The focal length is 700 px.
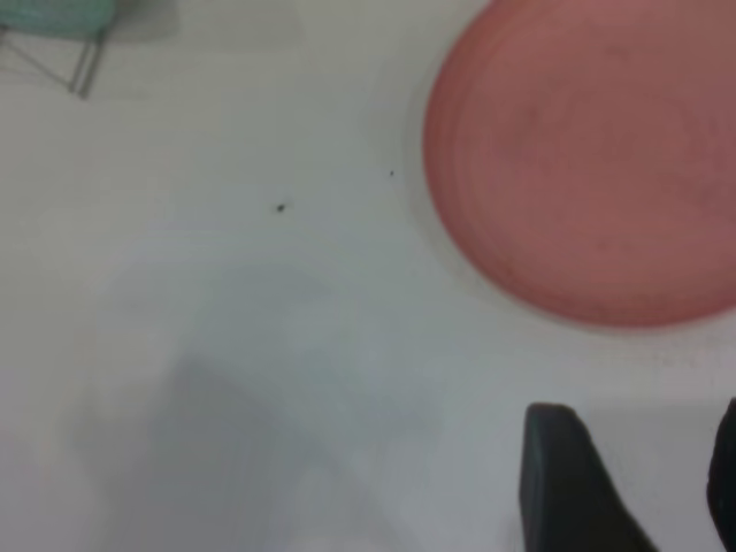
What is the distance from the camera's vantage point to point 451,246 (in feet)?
1.201

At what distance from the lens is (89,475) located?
393mm

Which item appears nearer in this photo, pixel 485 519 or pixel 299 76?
pixel 485 519

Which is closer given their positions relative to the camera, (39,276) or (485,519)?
(485,519)

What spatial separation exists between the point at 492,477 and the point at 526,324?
76 millimetres

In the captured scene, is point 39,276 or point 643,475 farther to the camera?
point 39,276

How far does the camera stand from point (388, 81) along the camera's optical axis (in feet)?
1.307

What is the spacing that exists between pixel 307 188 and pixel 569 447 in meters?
0.307

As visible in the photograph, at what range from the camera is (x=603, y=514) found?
0.296 feet

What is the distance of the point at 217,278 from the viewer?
1.306 ft

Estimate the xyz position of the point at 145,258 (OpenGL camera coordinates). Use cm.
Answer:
(-12.7, 1.4, -41.3)

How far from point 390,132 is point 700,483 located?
232 millimetres

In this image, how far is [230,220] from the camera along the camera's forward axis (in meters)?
0.405

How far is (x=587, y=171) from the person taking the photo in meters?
0.354

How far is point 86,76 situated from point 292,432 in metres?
0.270

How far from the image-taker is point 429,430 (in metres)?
0.347

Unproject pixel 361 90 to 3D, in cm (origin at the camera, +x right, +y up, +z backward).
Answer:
(0.0, 11.0, -40.1)

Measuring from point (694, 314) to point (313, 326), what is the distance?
0.187m

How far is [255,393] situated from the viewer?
0.377 meters

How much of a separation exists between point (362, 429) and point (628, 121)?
0.206m

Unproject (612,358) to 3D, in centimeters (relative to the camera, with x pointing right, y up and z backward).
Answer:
(11.8, -3.6, -33.2)
